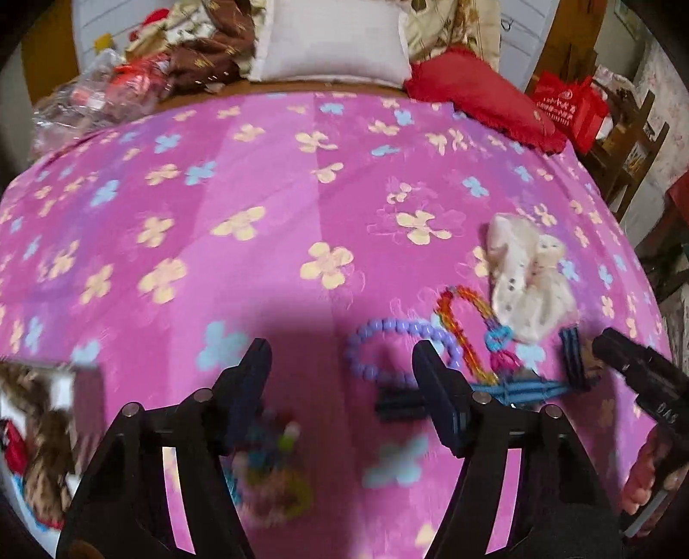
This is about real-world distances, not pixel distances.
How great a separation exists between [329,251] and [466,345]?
0.125 meters

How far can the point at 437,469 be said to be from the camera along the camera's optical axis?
0.424 ft

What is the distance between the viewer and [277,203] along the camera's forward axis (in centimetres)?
22.3

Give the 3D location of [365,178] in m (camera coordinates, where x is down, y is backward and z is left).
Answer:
(-0.104, -0.253, -0.025)

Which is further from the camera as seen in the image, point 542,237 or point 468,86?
point 468,86

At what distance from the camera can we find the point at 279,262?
0.193 meters

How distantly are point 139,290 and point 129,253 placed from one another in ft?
0.149

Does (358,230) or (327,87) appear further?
(327,87)

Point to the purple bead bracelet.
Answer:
[388, 348]

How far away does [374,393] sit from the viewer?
153mm

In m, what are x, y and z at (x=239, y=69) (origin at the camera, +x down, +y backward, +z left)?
(-0.512, -0.453, 0.245)

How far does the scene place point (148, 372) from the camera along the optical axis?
138 mm

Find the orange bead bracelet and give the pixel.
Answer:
(457,318)

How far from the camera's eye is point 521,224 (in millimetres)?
205

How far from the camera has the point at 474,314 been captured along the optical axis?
0.190m

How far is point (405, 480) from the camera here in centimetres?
12.5

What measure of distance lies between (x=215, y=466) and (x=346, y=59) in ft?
2.320

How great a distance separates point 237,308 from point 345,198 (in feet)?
0.447

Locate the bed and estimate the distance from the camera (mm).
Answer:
(267, 181), 237 mm

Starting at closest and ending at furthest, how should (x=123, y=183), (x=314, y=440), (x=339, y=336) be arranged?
(x=314, y=440) → (x=339, y=336) → (x=123, y=183)
